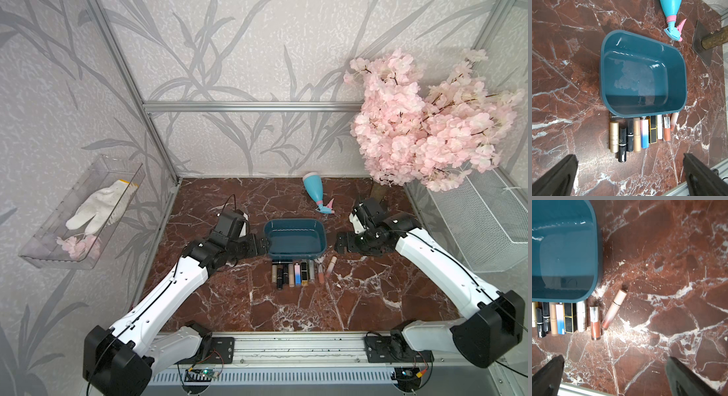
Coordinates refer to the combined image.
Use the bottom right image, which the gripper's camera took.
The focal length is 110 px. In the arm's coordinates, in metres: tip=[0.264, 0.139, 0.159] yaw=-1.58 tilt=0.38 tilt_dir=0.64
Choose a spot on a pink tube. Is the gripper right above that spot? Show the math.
Pink tube: at (614, 308)
Going straight down, the gripper lands at: (631, 311)
Offset right in the picture ≈ -0.035 m
Offset up in the picture ≈ 0.008 m
Picture right, in the arm's axes = (cos(yaw), sin(yaw)) = (cos(-1.58), sin(-1.58)) = (-0.009, -1.000)
Picture up, in the arm's axes = (-sin(yaw), cos(yaw)) = (1.000, -0.009)
Move = offset right × picture right + offset up × picture up = -0.035 × (-0.009, -1.000) + 0.008 × (1.000, -0.009) = (0.008, 0.035) m
Goal = tip + move = (0.264, 0.139) + (0.008, 0.035) = (0.272, 0.174) m
Distance to move = √(0.008² + 0.035²) = 0.036 m
Lined up (within 0.02 m)? 0.036 ≥ 0.02, so no
